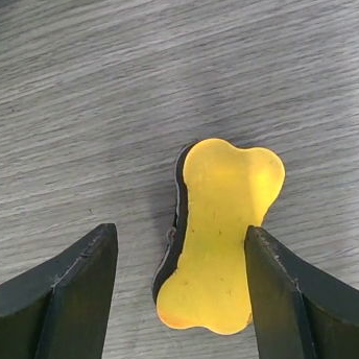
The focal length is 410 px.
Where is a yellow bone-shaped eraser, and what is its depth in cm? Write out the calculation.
Location: (219, 235)
Endpoints: (199, 327), (236, 146)
Size in the image = sqrt((236 - 199)^2 + (327 - 146)^2) = 185 px
True size ≈ 6.1 cm
Distance = focal length * true size / size in the image = 410 * 6.1 / 185 = 13.5 cm
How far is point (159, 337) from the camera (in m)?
0.179
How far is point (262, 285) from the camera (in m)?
0.117
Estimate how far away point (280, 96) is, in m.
0.161
